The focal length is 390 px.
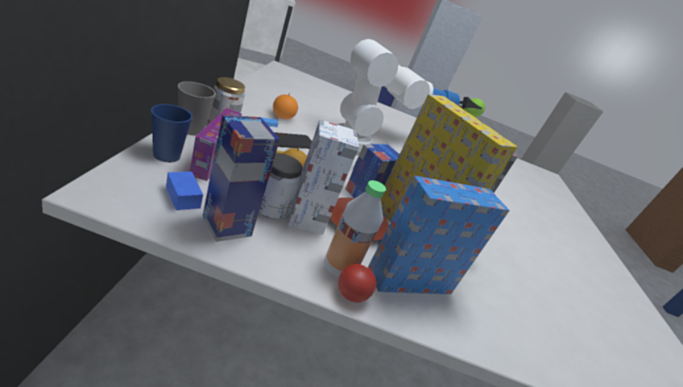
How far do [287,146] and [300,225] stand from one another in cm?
32.8

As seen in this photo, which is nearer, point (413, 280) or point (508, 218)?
point (413, 280)

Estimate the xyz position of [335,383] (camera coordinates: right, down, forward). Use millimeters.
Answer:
(-20, 636, 1320)

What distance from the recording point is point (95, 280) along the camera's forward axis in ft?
3.920

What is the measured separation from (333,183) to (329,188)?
1.3 cm

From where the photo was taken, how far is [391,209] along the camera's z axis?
2.940 feet

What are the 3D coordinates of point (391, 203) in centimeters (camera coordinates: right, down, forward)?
(11.4, 2.3, 89.4)

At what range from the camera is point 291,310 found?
1.506m

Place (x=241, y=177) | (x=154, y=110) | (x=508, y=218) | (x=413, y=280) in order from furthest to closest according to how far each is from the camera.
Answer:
(x=508, y=218) > (x=154, y=110) > (x=413, y=280) > (x=241, y=177)

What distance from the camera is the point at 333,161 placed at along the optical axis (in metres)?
0.690

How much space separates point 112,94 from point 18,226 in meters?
0.347

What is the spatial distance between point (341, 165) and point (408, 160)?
211 millimetres

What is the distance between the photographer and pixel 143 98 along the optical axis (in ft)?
3.512

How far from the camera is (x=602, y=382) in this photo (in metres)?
0.703

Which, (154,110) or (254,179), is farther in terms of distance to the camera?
(154,110)

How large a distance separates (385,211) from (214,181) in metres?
0.412

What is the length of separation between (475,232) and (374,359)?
0.960m

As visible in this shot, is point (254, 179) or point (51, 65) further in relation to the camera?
point (51, 65)

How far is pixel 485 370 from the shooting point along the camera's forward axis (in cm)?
63.8

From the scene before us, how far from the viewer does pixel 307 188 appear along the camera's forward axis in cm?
71.7

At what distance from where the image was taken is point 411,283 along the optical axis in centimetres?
70.8

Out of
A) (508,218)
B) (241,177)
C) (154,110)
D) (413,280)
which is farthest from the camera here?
(508,218)

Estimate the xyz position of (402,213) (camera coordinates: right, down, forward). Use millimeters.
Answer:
(102, 33, 658)
